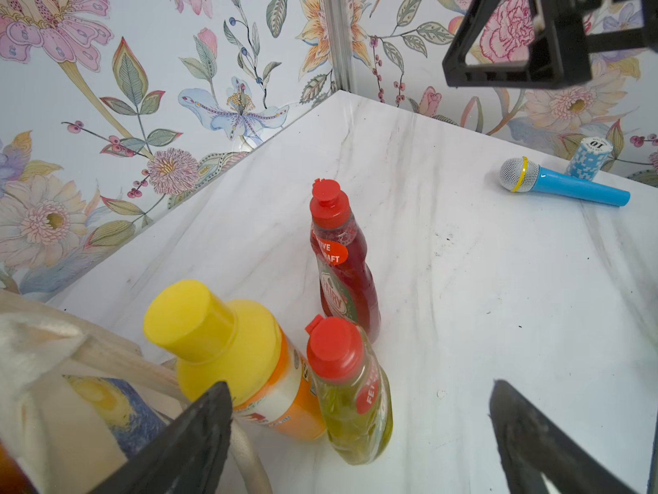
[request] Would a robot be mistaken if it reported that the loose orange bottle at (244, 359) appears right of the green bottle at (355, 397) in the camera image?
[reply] yes
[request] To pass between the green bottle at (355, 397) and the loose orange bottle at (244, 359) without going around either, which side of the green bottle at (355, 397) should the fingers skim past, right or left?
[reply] left
